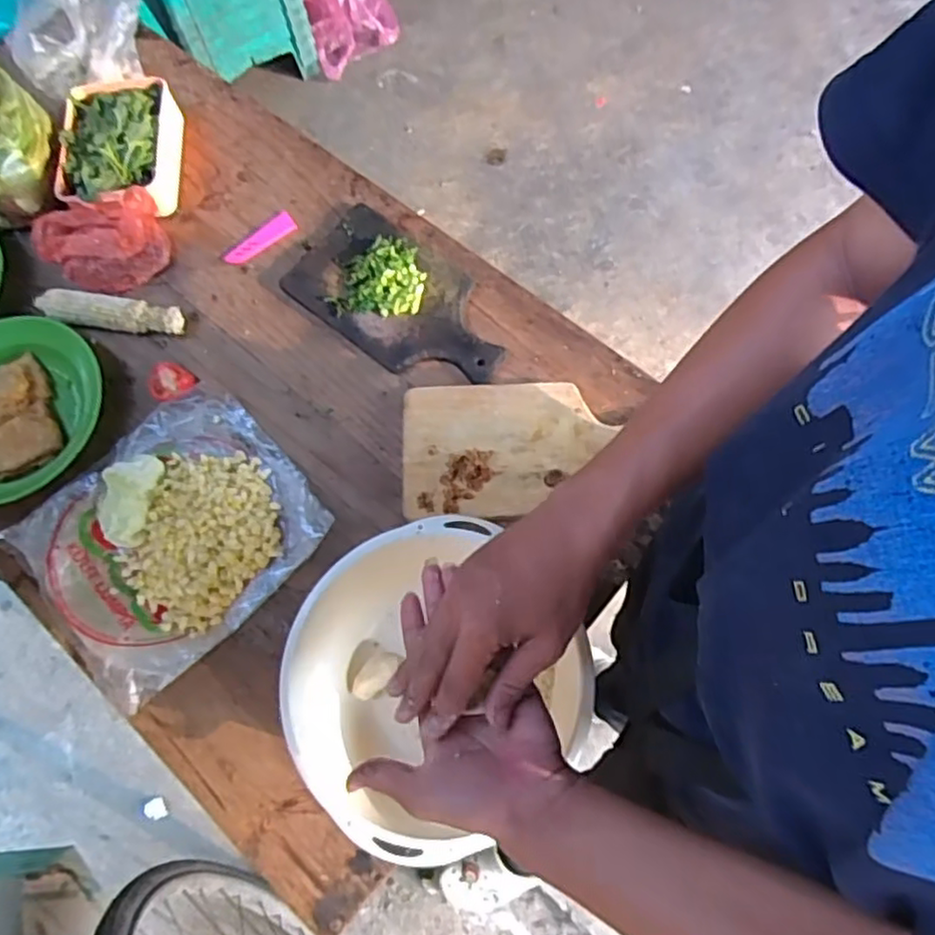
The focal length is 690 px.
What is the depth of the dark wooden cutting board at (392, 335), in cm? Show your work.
Endpoints: (308, 245), (492, 380)
Actual span ~ 25.1 cm
Span in pixels = sqrt((492 - 308)**2 + (380 - 245)**2) = 228 px
Depth = focal length * actual span / span in pixels = 690 * 25.1 / 228 = 76.0 cm
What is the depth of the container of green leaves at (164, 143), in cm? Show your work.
Endpoints: (158, 77), (158, 217)
Actual span ~ 16.8 cm
Span in pixels = 217 - 77 = 140 px
Depth = focal length * actual span / span in pixels = 690 * 16.8 / 140 = 82.8 cm
